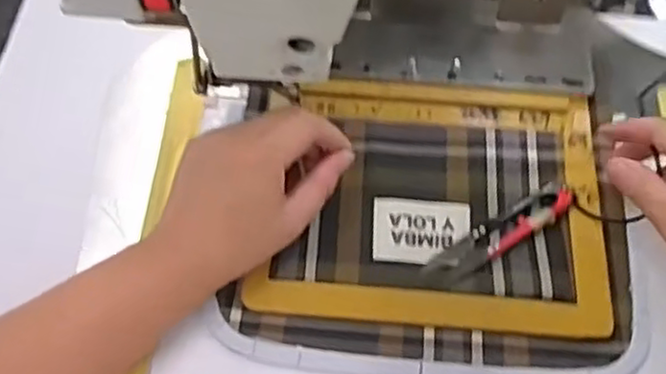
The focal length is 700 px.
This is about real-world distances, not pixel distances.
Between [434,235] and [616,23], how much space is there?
0.228m

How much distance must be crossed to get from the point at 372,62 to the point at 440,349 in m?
0.199

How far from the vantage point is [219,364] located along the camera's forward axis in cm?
38.8

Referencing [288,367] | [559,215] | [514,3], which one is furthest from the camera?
[514,3]

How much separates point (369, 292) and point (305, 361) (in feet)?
0.179

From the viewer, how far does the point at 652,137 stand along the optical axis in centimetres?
38.4

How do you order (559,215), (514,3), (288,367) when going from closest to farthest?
(288,367) → (559,215) → (514,3)

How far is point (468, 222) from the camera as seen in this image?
17.01 inches

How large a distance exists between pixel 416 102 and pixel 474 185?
71 mm

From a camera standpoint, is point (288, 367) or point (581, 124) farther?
point (581, 124)

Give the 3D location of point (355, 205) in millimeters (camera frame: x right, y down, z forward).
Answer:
(14, 12, 439)

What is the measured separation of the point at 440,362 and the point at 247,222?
134 millimetres

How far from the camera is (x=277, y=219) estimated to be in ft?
1.261

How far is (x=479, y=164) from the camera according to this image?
1.485 ft

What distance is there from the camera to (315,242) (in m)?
0.425

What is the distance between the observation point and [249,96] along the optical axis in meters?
0.481

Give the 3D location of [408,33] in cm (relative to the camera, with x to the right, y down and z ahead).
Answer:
(5.5, -11.3, 50.9)

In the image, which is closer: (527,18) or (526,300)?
(526,300)

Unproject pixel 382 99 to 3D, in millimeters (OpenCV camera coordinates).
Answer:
(33, -59, 472)

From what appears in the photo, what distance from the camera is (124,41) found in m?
0.496

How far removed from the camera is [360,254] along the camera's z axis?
42.1 centimetres

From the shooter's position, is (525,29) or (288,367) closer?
(288,367)

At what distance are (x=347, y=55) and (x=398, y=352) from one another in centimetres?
20.6
